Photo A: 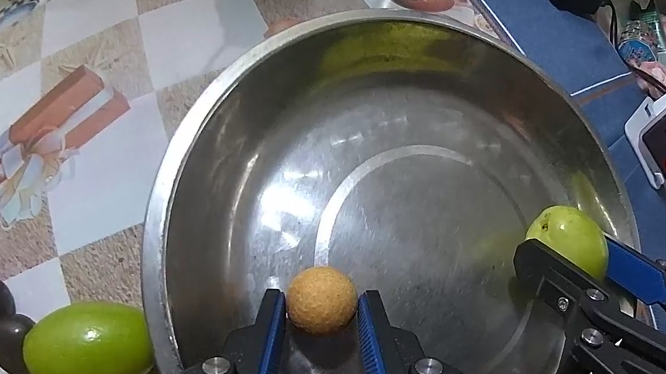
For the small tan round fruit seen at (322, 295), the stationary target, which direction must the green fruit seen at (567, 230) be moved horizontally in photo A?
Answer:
Left.
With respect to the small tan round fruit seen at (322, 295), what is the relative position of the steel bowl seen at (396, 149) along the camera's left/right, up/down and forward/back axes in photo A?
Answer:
1.4 in right, 2.2 in up, 2.0 in forward.
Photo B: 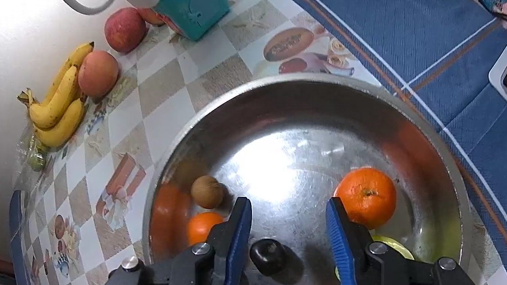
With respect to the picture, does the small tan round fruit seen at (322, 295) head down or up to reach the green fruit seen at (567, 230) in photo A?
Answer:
Up.
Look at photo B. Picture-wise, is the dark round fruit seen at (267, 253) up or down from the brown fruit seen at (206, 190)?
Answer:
Down.
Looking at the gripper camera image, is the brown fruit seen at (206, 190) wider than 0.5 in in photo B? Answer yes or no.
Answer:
Yes.
